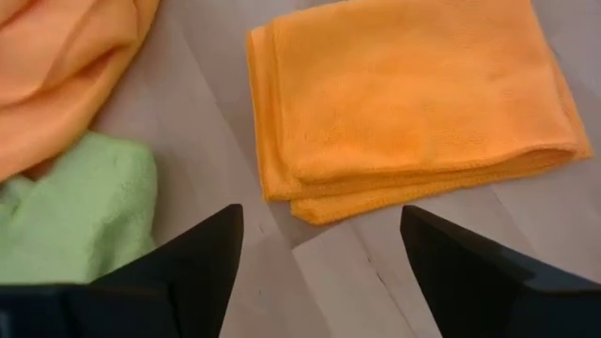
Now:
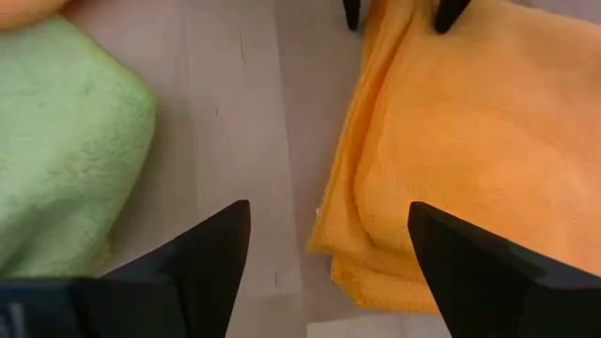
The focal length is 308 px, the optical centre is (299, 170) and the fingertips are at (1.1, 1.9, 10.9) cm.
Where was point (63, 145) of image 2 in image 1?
[110, 191]
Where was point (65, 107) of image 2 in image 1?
[106, 175]
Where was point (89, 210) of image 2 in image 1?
[135, 220]
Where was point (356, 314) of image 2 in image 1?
[321, 232]
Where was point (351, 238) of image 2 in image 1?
[285, 184]
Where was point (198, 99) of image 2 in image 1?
[176, 142]
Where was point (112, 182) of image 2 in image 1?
[141, 200]
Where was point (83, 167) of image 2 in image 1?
[123, 196]
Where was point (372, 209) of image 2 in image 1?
[296, 164]
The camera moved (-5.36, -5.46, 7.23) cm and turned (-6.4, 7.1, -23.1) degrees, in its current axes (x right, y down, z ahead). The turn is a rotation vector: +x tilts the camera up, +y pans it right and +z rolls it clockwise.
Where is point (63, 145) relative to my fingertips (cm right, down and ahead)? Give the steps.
Same point in image 1: (110, 191)
Lens distortion: small
Without the rotation = (110, 191) rotated by (6.4, -7.1, 23.1) degrees = (66, 66)
Disparity in y = 66 − 145 = -79 px
Pixels from centre = 66 − 170 = -104 px
Depth = (focal length × move down − pixels from centre × move ahead) / disparity = (308 × (-5.46) − (-104) × 7.23) / (-79) = (-1681.68 − (-751.92)) / (-79) = -929.76 / (-79) = 11.8 cm
Right of the camera = (x − centre x) × depth / focal length = (63 − 299) × 11.8 / 308 = -9.0 cm
Down from the camera = (y − centre y) × depth / focal length = (145 − 170) × 11.8 / 308 = -1.0 cm
From the fingertips = (right, down, depth) − fingertips = (-9.0, -1.0, 11.8) − (1.1, 1.9, 10.9) = (-10.1, -2.9, 0.9) cm
Between the fingers? no
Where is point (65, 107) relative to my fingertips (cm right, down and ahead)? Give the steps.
Same point in image 1: (106, 175)
Lens distortion: small
Without the rotation = (106, 175) rotated by (6.4, -7.1, 23.1) degrees = (67, 47)
Disparity in y = 47 − 107 = -60 px
Pixels from centre = 47 − 170 = -123 px
Depth = (focal length × move down − pixels from centre × move ahead) / disparity = (308 × (-5.46) − (-123) × 7.23) / (-60) = (-1681.68 − (-889.29)) / (-60) = -792.39 / (-60) = 13.2 cm
Right of the camera ≈ -10.2 cm
Down from the camera ≈ -2.7 cm
From the fingertips = (right, down, depth) − fingertips = (-10.2, -2.7, 13.2) − (1.1, 1.9, 10.9) = (-11.3, -4.6, 2.3) cm
Between the fingers? no
